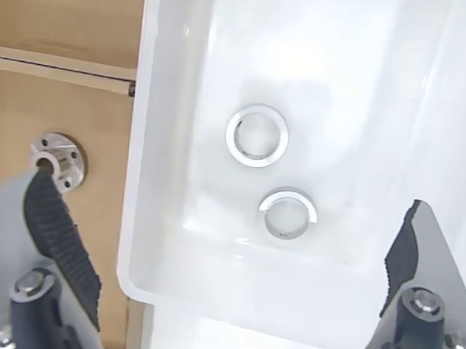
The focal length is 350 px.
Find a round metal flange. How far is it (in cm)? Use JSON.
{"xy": [57, 153], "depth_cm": 31.1}
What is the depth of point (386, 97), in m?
0.267
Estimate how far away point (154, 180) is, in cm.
24.5
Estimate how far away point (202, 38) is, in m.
0.269
